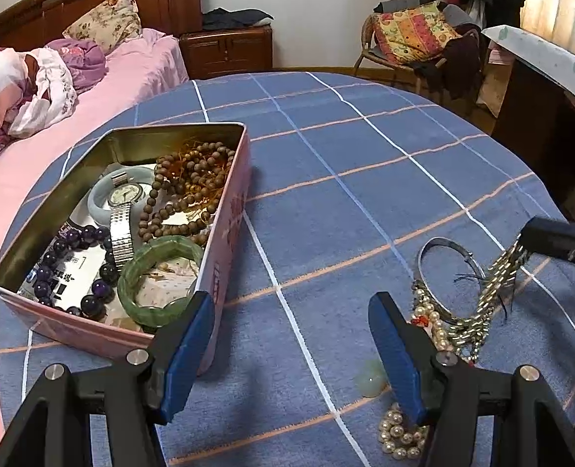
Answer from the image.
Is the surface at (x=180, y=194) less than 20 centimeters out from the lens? Nope.
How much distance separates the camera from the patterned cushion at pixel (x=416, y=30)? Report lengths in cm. 116.9 centimeters, roughly.
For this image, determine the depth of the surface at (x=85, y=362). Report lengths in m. 0.143 meters.
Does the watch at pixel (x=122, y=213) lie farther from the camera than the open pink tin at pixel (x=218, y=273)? Yep.
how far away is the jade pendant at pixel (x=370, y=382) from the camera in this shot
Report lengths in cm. 15.1 centimeters from the camera.
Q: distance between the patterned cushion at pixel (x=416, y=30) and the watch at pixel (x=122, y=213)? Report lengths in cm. approx 158.1 centimeters
